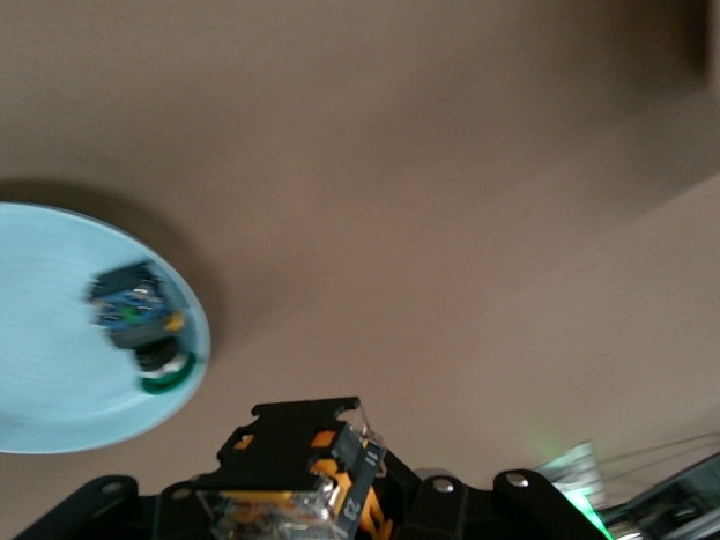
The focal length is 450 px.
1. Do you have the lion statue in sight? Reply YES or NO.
NO
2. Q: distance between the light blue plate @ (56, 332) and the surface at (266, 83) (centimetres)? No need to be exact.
20 cm
